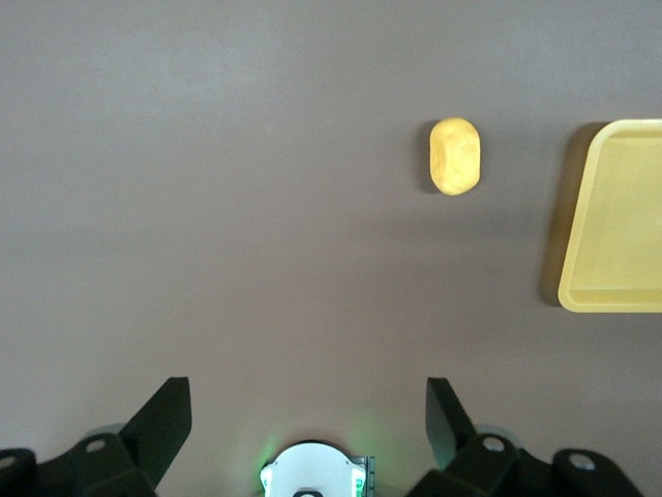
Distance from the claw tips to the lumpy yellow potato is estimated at 14.9 inches.
